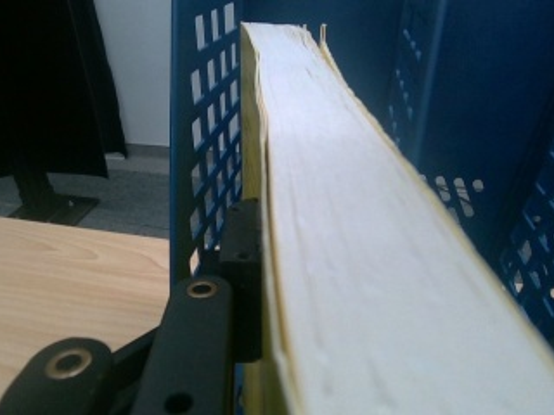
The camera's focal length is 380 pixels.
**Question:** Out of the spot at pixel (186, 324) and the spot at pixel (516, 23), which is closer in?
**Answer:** spot at pixel (186, 324)

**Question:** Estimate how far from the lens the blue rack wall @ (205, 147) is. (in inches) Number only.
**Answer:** 6.5

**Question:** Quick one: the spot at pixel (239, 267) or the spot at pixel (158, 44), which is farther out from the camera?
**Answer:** spot at pixel (158, 44)

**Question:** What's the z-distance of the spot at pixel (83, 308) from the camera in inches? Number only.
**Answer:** 12.5

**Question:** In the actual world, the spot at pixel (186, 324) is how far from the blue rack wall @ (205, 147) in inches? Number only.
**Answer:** 4.3

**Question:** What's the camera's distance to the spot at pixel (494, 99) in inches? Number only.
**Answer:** 8.1

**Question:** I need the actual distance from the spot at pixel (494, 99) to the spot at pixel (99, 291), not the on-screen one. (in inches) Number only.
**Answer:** 13.2

